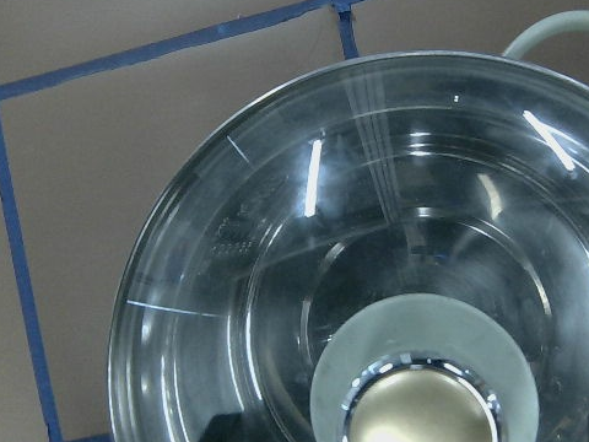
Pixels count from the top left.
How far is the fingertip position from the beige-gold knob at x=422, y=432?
0.5in.
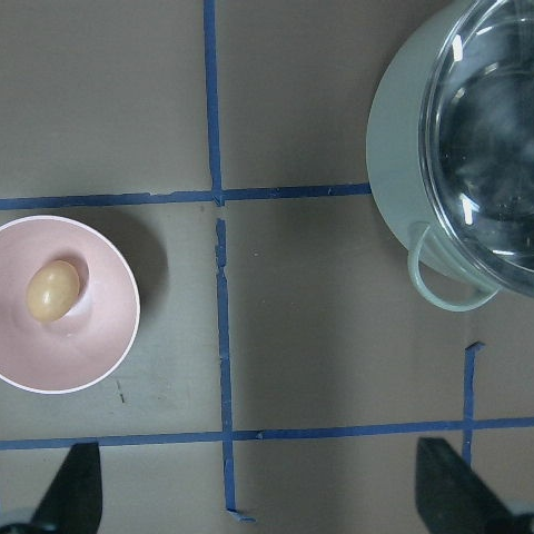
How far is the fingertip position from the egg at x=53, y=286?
12.9in.
